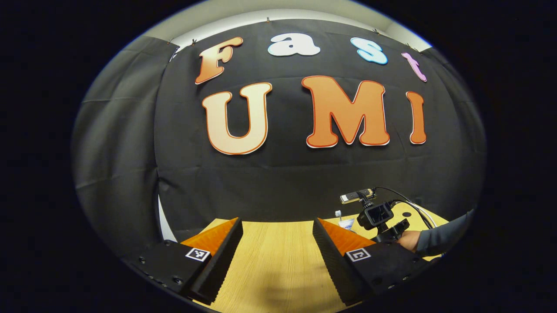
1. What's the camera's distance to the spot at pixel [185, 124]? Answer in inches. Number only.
22.4
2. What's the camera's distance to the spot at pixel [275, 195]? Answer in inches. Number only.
22.1
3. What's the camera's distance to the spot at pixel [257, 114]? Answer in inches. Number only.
20.2
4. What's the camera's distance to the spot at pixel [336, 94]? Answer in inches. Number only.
18.1
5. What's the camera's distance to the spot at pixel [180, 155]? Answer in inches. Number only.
23.0
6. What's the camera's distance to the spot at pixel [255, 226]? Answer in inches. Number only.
22.6
